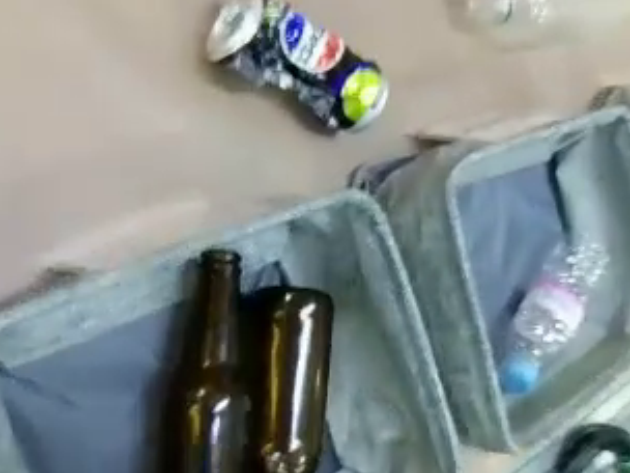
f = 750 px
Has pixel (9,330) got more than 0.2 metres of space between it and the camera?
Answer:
Yep.
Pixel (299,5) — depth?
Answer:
0.570 metres.
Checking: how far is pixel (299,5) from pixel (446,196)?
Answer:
0.200 metres.
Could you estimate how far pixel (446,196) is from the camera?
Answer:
0.486 metres.
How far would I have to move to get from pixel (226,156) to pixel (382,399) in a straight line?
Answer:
0.199 metres.
